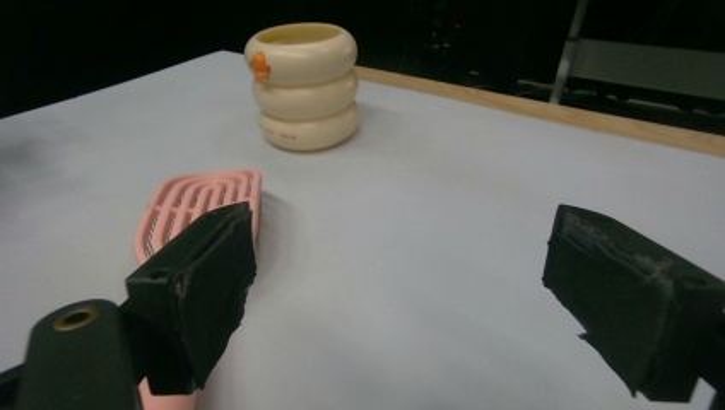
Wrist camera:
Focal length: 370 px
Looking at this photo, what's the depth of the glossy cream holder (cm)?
30.4 centimetres
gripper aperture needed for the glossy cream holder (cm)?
9.4 centimetres
